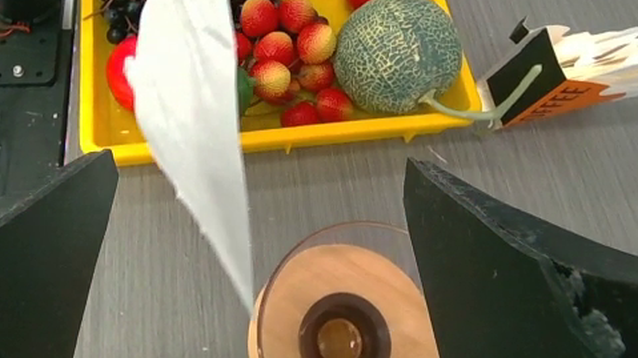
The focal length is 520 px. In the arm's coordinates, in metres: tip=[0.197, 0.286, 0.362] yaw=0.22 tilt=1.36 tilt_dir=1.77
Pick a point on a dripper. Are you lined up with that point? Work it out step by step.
Dripper: pixel (344, 334)
Where the gripper would land if lowered vertically: (254, 177)
Error right in the picture ~ 0.077 m
Error up in the picture ~ -0.026 m
Picture right, in the arm's axes = (cos(yaw), sin(yaw)) = (cos(0.22), sin(0.22)) = (0.976, 0.218)
Picture up, in the arm's axes = (-sin(yaw), cos(yaw)) = (-0.218, 0.976)
Move = error right * picture right + error up * picture up = 0.077 * (0.976, 0.218) + (-0.026) * (-0.218, 0.976) = (0.081, -0.009) m
Target = tip + move = (0.197, 0.286) + (0.081, -0.009) = (0.278, 0.277) m
Distance to move = sqrt(0.081**2 + (-0.009)**2) = 0.081 m
Lined up (within 0.02 m)? 0.081 >= 0.02, so no
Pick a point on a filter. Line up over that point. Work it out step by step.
Filter: pixel (191, 95)
Where the gripper would land if lowered vertically: (254, 177)
Error right in the picture ~ -0.021 m
Error up in the picture ~ 0.025 m
Picture right, in the arm's axes = (cos(yaw), sin(yaw)) = (cos(0.22), sin(0.22)) = (0.976, 0.218)
Picture up, in the arm's axes = (-sin(yaw), cos(yaw)) = (-0.218, 0.976)
Move = error right * picture right + error up * picture up = -0.021 * (0.976, 0.218) + 0.025 * (-0.218, 0.976) = (-0.026, 0.020) m
Target = tip + move = (0.197, 0.286) + (-0.026, 0.020) = (0.171, 0.306) m
Distance to move = sqrt((-0.026)**2 + 0.020**2) = 0.033 m
Lined up before moving (within 0.02 m)? 0.033 >= 0.02, so no
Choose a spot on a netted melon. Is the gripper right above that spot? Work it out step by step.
Netted melon: pixel (397, 52)
Where the gripper would land if lowered vertically: (254, 177)
Error right in the picture ~ 0.139 m
Error up in the picture ~ 0.199 m
Picture right, in the arm's axes = (cos(yaw), sin(yaw)) = (cos(0.22), sin(0.22)) = (0.976, 0.218)
Picture up, in the arm's axes = (-sin(yaw), cos(yaw)) = (-0.218, 0.976)
Move = error right * picture right + error up * picture up = 0.139 * (0.976, 0.218) + 0.199 * (-0.218, 0.976) = (0.092, 0.225) m
Target = tip + move = (0.197, 0.286) + (0.092, 0.225) = (0.289, 0.511) m
Distance to move = sqrt(0.092**2 + 0.225**2) = 0.243 m
Lined up (within 0.02 m)? 0.243 >= 0.02, so no
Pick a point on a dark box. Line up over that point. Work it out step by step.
Dark box: pixel (558, 73)
Where the gripper would land if lowered vertically: (254, 177)
Error right in the picture ~ 0.278 m
Error up in the picture ~ 0.183 m
Picture right, in the arm's axes = (cos(yaw), sin(yaw)) = (cos(0.22), sin(0.22)) = (0.976, 0.218)
Picture up, in the arm's axes = (-sin(yaw), cos(yaw)) = (-0.218, 0.976)
Move = error right * picture right + error up * picture up = 0.278 * (0.976, 0.218) + 0.183 * (-0.218, 0.976) = (0.231, 0.239) m
Target = tip + move = (0.197, 0.286) + (0.231, 0.239) = (0.428, 0.525) m
Distance to move = sqrt(0.231**2 + 0.239**2) = 0.332 m
Lined up before moving (within 0.02 m)? 0.332 >= 0.02, so no
